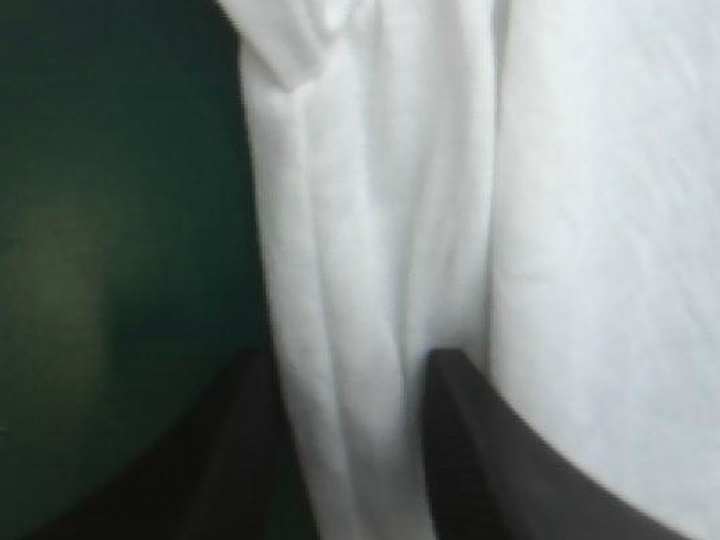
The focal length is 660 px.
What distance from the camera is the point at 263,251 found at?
0.376 feet

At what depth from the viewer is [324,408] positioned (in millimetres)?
116

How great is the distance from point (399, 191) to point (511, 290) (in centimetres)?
2.6

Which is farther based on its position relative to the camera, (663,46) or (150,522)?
(663,46)

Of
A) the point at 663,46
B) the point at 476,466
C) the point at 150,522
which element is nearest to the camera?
the point at 150,522

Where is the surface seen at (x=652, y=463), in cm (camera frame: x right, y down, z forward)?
(5.5, 3.6, 13.0)

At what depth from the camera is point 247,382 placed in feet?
0.34

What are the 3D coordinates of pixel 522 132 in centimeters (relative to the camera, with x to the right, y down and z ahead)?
(2.8, -2.4, 11.4)

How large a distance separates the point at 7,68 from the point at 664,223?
0.390 feet

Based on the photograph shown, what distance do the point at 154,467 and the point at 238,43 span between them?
6.7cm

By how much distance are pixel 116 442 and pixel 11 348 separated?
0.03 m

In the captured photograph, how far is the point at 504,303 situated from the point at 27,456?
0.293ft

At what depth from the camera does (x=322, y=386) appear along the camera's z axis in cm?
11.5

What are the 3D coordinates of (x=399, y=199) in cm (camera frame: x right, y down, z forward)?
(0.7, -1.2, 11.2)

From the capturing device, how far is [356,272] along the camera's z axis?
111mm

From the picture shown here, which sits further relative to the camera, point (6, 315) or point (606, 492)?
point (6, 315)

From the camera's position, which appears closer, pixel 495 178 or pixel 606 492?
pixel 606 492

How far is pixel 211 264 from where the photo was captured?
0.11 meters

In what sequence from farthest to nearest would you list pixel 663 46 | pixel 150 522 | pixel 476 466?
1. pixel 663 46
2. pixel 476 466
3. pixel 150 522

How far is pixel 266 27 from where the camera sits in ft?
0.34

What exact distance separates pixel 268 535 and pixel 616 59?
0.11 meters

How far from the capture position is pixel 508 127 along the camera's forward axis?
114 millimetres

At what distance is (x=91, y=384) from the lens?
0.12 meters
